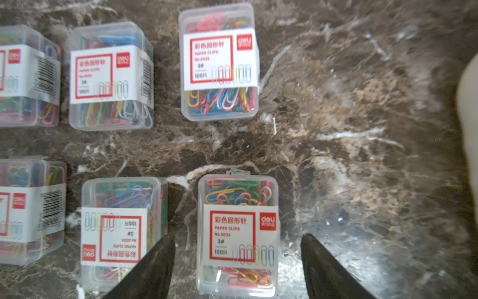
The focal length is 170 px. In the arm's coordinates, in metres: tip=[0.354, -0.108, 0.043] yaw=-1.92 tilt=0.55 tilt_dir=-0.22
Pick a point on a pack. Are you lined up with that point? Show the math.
Pack: pixel (238, 233)
Where the gripper would land: (238, 236)
Gap right in the picture ≈ 0.001 m
Gap up in the picture ≈ 0.001 m
Picture right, in the arm's axes = (cos(yaw), sin(yaw)) = (cos(-1.92), sin(-1.92)) = (-0.342, -0.940)
Picture up, in the arm's axes = (-sin(yaw), cos(yaw)) = (0.940, -0.342)
Move = gap right * picture right + gap up * picture up = 0.001 * (-0.342, -0.940) + 0.001 * (0.940, -0.342) = (0.001, -0.001) m
Target = tip + move = (0.354, -0.108) + (0.001, -0.001) = (0.355, -0.109) m
Distance to move = sqrt(0.001^2 + (-0.001)^2) = 0.001 m
Lined up (within 0.02 m)? 0.001 < 0.02, so yes
